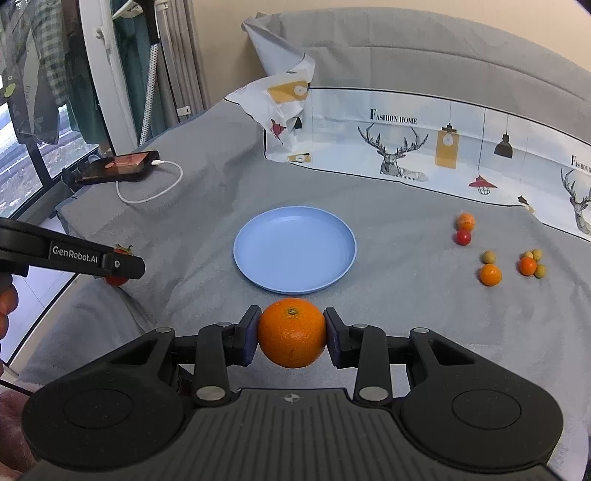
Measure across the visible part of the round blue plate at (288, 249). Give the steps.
Physical size ≈ 19.6 cm
Opposite edges: (233, 250), (356, 250)
Size in the image = 356 - 233 = 123 px
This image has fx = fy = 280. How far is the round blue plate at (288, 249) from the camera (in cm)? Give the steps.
Depth = focal length * physical size / size in the image = 280 * 19.6 / 123 = 44.6 cm
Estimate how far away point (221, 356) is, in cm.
7.5
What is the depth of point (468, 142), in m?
0.579
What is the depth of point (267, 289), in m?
0.392
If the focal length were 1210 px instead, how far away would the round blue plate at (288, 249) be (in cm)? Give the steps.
Depth = focal length * physical size / size in the image = 1210 * 19.6 / 123 = 192.8 cm
